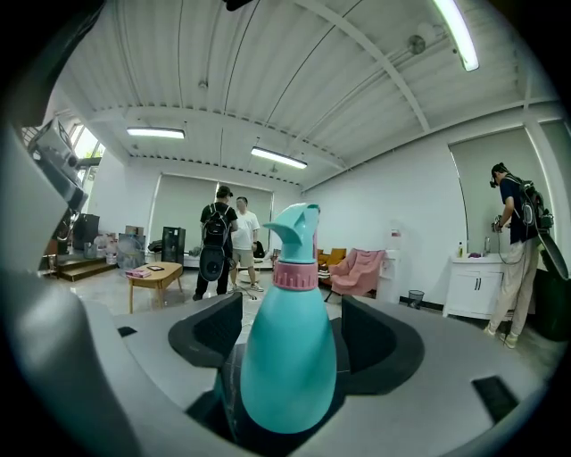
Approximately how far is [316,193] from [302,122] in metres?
2.505

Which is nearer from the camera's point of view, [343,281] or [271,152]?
[343,281]

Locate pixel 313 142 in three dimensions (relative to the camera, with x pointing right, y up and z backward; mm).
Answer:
(543, 1792, -2495)

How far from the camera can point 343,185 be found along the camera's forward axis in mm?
3279

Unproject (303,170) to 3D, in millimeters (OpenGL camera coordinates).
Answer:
(473, 1694, -3696)

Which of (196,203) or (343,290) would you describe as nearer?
(343,290)

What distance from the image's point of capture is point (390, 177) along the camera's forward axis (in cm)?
218.3

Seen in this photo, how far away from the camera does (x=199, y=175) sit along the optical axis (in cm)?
333.3

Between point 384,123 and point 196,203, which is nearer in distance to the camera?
point 384,123

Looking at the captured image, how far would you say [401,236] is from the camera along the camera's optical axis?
5.835ft

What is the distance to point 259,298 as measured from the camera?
2047 millimetres

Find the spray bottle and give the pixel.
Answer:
(290, 366)

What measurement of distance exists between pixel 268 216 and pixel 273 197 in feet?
2.134

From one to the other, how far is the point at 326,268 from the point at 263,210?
105.34 inches

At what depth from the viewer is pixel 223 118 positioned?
1.766m

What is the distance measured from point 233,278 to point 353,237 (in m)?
2.671

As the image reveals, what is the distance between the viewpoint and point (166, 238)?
227.1 centimetres

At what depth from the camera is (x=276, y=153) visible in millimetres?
2417
